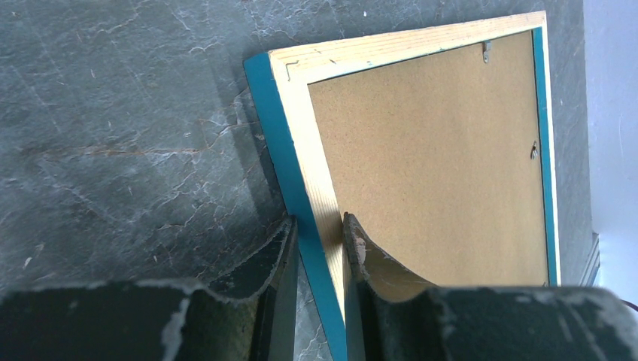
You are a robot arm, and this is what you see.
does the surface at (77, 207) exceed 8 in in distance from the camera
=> No
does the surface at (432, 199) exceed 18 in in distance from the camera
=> No
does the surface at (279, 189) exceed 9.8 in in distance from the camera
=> No
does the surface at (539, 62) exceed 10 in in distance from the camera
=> Yes
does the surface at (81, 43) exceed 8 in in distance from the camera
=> No
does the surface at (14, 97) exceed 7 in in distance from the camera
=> No
